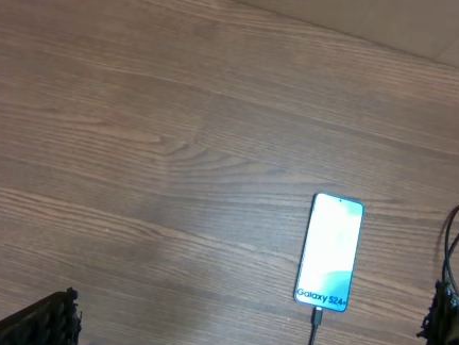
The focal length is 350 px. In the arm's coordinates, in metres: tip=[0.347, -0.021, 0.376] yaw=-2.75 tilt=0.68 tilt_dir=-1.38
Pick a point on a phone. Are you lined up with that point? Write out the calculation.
Phone: pixel (335, 222)
Going straight down, the gripper lands at: (197, 273)
Error right in the image ≈ 0.194 m
Error up in the image ≈ 0.074 m
Image right, in the arm's axes = (cos(yaw), sin(yaw)) = (cos(-2.75), sin(-2.75)) = (-0.924, -0.382)
Image up, in the arm's axes = (-sin(yaw), cos(yaw)) = (0.382, -0.924)
Move = error right · image right + error up · image up = 0.194 · (-0.924, -0.382) + 0.074 · (0.382, -0.924) = (-0.151, -0.142) m
Goal = tip + move = (0.347, -0.021) + (-0.151, -0.142) = (0.196, -0.163) m
Length of the move = √((-0.151)² + (-0.142)²) = 0.207 m
Lined up (within 0.02 m)? 0.207 ≥ 0.02, so no
